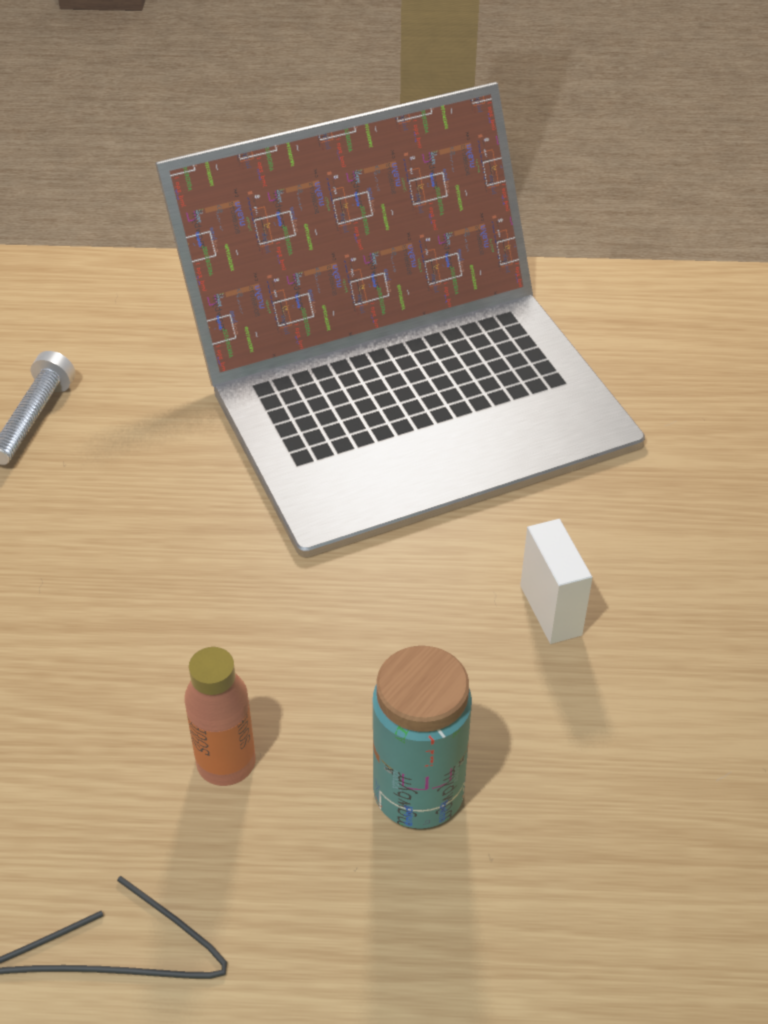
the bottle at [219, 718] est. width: 4.1 cm.
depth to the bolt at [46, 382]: 123.4 cm.
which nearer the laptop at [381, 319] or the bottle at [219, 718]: The bottle.
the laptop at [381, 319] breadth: 32.7 cm.
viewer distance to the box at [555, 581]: 102.4 cm.
